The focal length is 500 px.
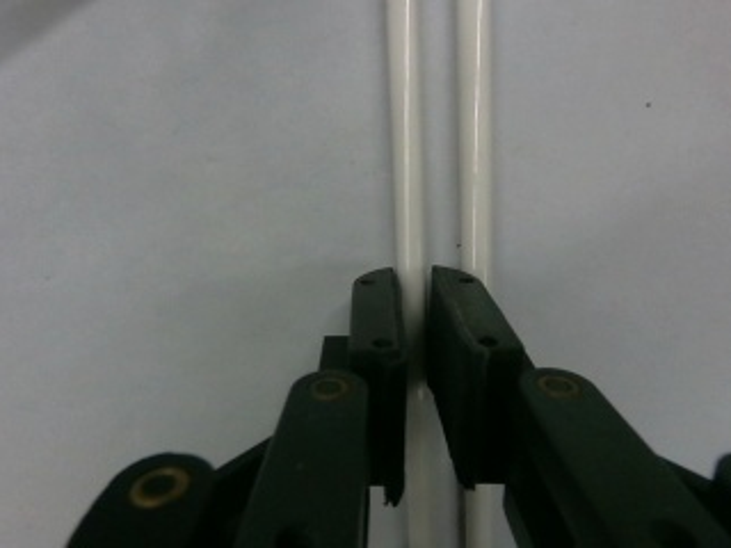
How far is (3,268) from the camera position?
109 mm

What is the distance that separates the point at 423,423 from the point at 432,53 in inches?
3.07

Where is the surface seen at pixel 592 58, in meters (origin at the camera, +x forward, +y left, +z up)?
(0.107, -0.050, 0.047)

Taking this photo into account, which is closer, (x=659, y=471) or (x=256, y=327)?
(x=659, y=471)

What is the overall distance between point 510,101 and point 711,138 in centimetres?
4.6

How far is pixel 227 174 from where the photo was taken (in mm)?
108

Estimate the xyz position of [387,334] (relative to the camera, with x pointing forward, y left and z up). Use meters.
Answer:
(0.075, -0.003, -0.009)

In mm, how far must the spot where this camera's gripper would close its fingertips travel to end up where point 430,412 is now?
26

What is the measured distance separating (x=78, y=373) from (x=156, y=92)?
6.4 cm

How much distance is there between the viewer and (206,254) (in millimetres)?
109

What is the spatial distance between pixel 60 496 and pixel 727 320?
0.511 ft

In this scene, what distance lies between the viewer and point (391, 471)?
0.07 meters

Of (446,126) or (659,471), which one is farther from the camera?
(446,126)

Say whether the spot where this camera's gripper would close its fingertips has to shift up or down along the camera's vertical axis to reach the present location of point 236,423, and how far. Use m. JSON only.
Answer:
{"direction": "down", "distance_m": 0.026}

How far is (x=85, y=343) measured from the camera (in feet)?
0.36

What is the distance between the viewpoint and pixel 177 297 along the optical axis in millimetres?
110

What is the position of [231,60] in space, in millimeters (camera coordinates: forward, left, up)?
(107, 29, 46)

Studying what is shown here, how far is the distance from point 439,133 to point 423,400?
2.24 inches

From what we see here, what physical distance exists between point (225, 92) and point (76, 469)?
0.295ft

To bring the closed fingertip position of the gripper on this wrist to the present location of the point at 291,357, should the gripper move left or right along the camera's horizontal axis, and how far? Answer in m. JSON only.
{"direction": "left", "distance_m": 0.028}

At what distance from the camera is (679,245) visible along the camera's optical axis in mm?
110

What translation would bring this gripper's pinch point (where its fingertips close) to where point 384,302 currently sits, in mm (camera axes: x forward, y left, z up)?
(-29, 8, 3)

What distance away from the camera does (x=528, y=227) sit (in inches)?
4.31

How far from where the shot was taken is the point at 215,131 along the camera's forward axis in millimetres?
108
